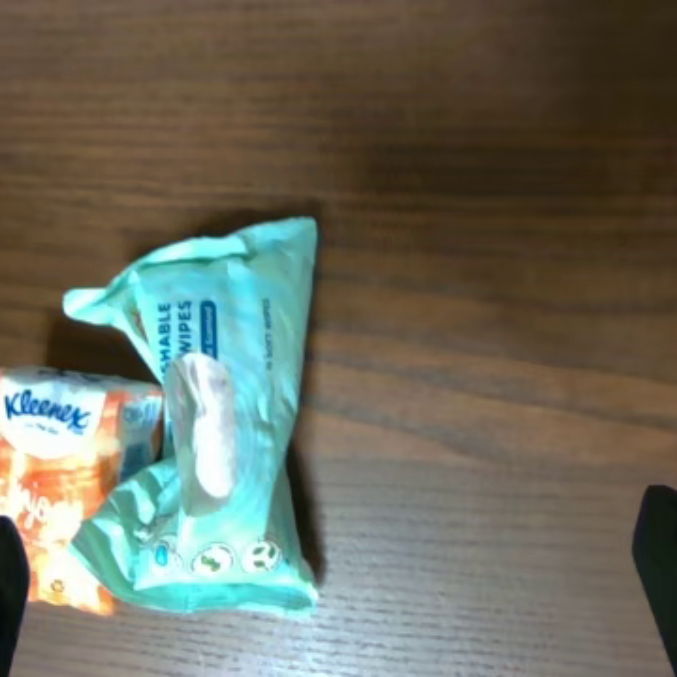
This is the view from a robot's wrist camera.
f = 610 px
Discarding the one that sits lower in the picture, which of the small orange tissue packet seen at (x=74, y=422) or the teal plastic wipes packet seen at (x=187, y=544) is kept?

the small orange tissue packet

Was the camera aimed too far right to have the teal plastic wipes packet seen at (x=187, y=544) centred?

yes

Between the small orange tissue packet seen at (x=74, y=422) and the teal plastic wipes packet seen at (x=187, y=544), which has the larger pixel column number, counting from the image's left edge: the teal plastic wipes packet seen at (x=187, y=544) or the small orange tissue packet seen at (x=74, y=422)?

the teal plastic wipes packet

